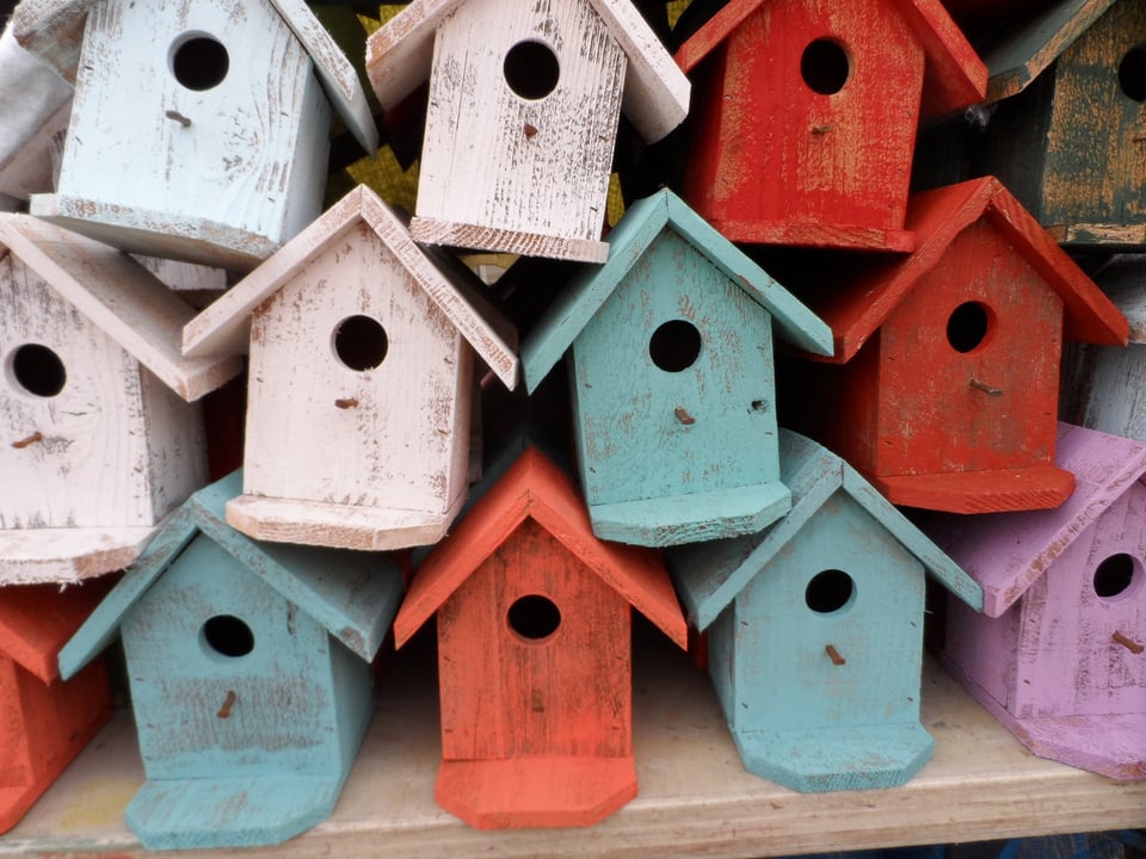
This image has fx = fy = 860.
[request] Order the birdhouse at (537, 653) and the birdhouse base at (155, 232) by distance to the camera: which is closest?
[reply] The birdhouse base.
[request] How far apart are the birdhouse front panel at (358, 388) and the birdhouse at (537, 653) in real space, point to point? Measure in mm.
[reply] ~199 mm.
[request] Wider than 81 mm? I mean the birdhouse front panel at (358, 388). True or false?
[reply] True.
[request] What's the actual width across the birdhouse at (537, 653)? Measure in mm.
[reply] ~180 mm.
[request] Guess how far the birdhouse front panel at (358, 388) is from the lens. Measure in mm.
[reply] ~518 mm.
